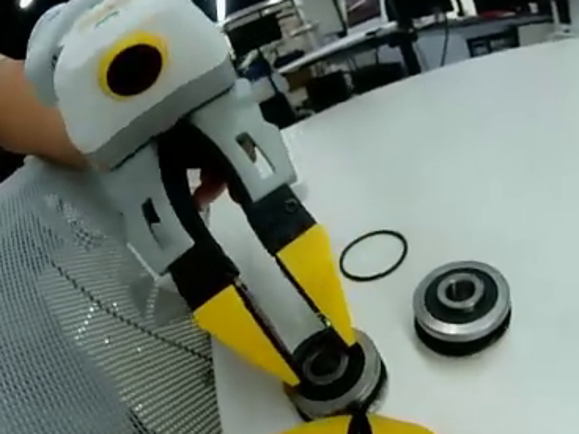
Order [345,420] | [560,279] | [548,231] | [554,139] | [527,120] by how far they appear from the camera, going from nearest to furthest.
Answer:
[345,420] → [560,279] → [548,231] → [554,139] → [527,120]

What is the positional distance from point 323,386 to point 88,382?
8.70 inches

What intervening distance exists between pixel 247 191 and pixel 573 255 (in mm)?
160

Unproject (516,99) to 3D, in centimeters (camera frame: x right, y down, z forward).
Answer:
(25.5, -14.7, 30.6)

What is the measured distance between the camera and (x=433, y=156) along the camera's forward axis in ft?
0.873

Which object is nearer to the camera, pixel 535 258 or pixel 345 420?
pixel 345 420

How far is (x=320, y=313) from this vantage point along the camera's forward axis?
0.122 m

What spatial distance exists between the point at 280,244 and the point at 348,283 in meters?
0.074

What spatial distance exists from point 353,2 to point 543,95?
0.619 meters

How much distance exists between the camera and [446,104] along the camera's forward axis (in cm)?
36.8

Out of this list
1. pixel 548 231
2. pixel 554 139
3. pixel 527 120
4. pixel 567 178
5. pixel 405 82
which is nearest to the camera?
pixel 548 231

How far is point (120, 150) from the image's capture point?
13.3 cm

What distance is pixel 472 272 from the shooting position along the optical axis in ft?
0.415

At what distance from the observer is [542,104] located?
0.901 ft

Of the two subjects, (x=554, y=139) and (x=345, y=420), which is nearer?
(x=345, y=420)

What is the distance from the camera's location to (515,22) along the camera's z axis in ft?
4.840

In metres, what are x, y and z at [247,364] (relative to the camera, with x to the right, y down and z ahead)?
(-0.025, 0.078, 0.167)

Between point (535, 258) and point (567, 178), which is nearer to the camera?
point (535, 258)

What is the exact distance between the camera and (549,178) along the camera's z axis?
176mm

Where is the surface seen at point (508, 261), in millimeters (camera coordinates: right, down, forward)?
(110, 21, 141)

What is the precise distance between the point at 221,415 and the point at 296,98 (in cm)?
357.7

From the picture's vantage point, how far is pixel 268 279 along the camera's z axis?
22.4 centimetres

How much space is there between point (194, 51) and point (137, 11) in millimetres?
31
